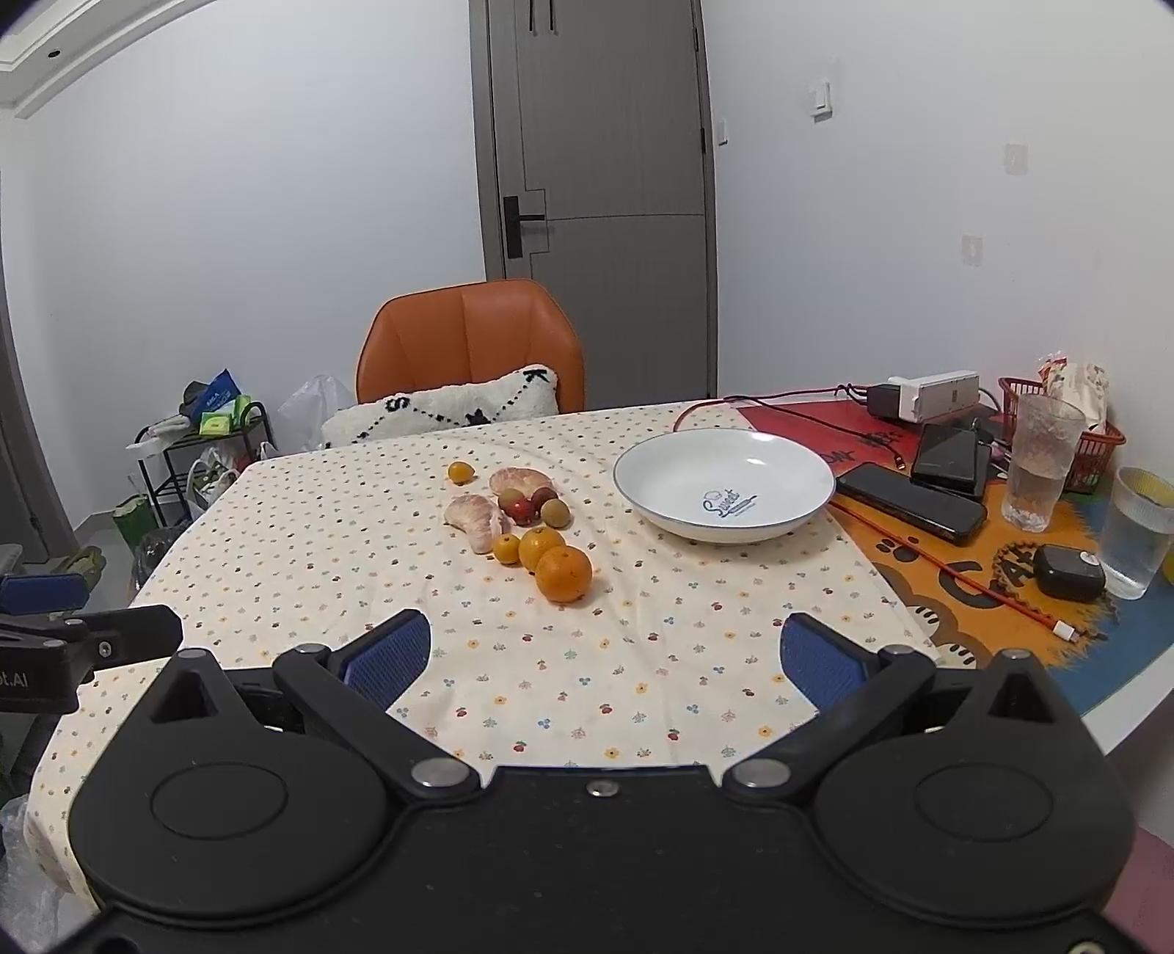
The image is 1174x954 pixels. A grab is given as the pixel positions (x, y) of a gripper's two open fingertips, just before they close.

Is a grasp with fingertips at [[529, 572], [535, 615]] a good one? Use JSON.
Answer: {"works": false, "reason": "slips"}

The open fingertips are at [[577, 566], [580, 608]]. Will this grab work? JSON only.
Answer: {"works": true}

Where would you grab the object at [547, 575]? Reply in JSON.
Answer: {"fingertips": [[519, 599], [607, 572]]}

